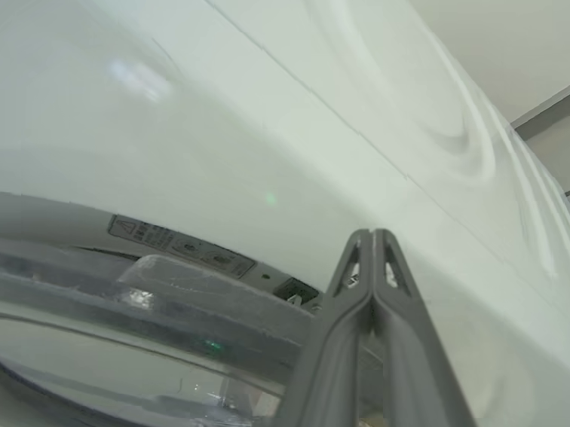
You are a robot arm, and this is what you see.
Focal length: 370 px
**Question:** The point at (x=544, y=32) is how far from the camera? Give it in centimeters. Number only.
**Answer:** 56.0

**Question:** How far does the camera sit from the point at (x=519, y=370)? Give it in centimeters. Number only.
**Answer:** 21.8

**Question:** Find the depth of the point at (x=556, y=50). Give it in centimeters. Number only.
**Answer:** 57.1

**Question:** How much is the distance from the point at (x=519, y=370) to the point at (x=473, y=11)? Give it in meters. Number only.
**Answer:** 0.585

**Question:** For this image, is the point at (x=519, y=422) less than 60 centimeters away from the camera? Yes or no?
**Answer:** Yes

